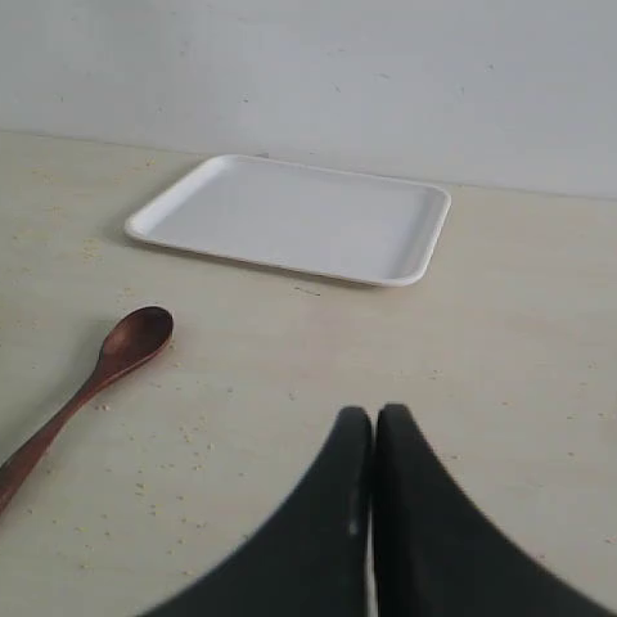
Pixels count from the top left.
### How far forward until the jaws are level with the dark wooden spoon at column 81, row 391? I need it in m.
0.227

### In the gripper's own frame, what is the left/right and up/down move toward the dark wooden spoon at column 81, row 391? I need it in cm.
17.1 left, then 11.8 down

